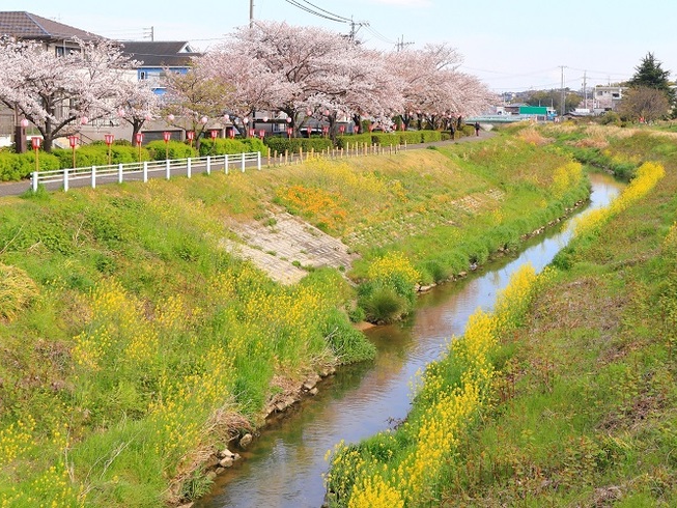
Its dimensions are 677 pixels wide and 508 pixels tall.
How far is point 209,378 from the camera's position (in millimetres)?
16911

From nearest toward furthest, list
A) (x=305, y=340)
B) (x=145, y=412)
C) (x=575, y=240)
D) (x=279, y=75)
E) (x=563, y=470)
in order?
(x=563, y=470) < (x=145, y=412) < (x=305, y=340) < (x=575, y=240) < (x=279, y=75)

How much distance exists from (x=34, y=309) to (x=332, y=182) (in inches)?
929

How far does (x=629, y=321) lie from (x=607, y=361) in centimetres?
210

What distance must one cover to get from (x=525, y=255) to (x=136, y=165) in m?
17.0

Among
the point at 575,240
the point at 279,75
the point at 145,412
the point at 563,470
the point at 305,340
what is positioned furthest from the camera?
the point at 279,75

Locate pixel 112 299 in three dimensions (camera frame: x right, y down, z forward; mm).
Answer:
(-4907, 979, 18508)

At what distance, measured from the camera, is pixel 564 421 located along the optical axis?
534 inches

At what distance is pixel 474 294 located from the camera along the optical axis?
29.5m

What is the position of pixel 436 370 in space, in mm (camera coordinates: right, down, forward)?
(2055, 2434, 17734)

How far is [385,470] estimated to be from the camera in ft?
42.9

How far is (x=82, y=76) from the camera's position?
3812 cm

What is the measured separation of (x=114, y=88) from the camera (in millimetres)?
38957

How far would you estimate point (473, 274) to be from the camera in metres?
33.1

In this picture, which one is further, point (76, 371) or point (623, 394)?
point (76, 371)

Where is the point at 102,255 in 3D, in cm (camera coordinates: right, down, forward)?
(-590, 4, 2130)

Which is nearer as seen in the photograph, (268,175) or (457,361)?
(457,361)

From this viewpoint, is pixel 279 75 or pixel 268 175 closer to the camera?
pixel 268 175

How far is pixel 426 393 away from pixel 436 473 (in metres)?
4.02

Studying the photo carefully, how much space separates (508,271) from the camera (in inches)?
1329

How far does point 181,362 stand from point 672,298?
10528 millimetres

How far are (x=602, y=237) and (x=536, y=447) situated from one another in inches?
782

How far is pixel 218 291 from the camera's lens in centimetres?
2246
